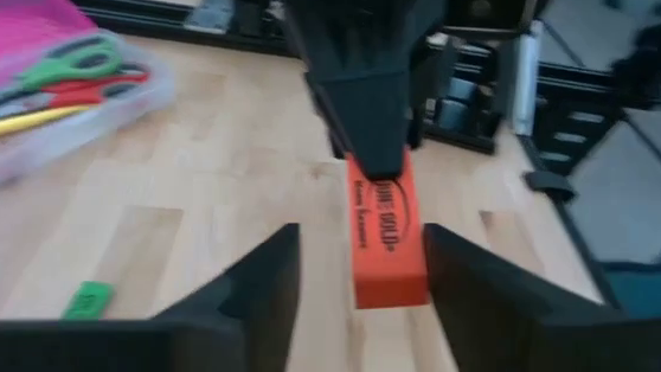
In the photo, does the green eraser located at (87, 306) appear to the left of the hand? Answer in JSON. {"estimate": true}
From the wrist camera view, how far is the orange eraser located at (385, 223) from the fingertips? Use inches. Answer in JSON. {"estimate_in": 0.3}
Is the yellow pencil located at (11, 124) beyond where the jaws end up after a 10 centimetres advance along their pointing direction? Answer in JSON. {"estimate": true}
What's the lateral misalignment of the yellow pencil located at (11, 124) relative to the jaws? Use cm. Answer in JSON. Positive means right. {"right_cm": -30.4}
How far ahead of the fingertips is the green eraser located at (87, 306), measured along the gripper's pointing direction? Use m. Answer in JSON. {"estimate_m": 0.114}
